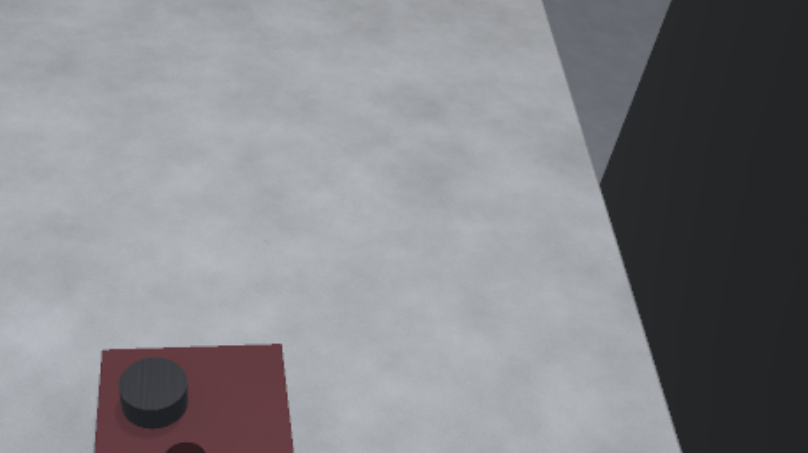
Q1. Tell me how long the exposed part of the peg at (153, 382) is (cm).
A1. about 1.2 centimetres

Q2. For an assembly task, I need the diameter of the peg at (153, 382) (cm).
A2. about 2.7 centimetres

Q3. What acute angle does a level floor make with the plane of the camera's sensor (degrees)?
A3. about 50°

